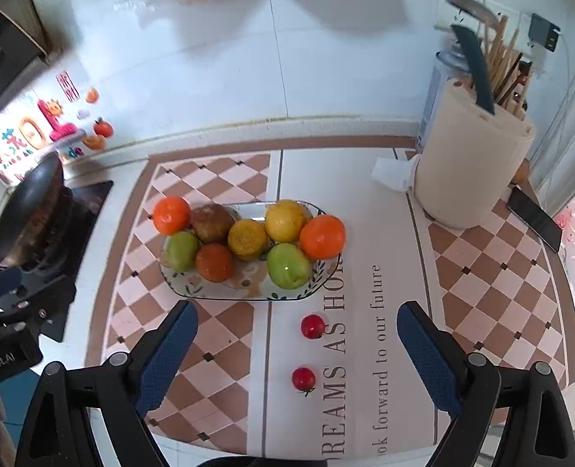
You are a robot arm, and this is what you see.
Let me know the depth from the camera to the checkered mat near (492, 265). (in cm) ~33.9 cm.
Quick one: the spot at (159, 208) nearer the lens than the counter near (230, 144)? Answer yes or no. Yes.
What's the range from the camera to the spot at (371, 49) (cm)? ~35.3 cm.
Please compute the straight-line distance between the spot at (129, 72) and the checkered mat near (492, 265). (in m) ~0.747 m.
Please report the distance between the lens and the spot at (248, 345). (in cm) ~33.7 cm.
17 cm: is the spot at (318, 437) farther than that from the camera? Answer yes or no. Yes.
